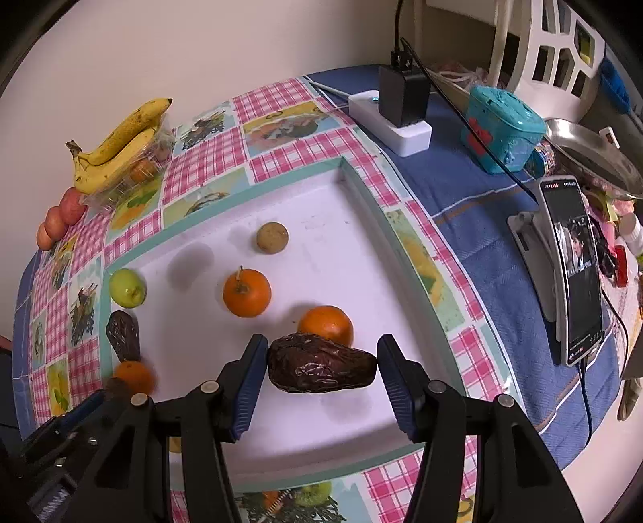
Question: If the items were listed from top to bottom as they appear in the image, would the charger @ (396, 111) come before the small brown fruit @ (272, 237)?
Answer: yes

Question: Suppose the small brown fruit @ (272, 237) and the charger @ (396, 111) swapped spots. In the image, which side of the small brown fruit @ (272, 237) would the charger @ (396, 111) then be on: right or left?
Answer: left

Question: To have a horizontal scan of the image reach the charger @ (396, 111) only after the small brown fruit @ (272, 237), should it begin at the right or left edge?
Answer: left

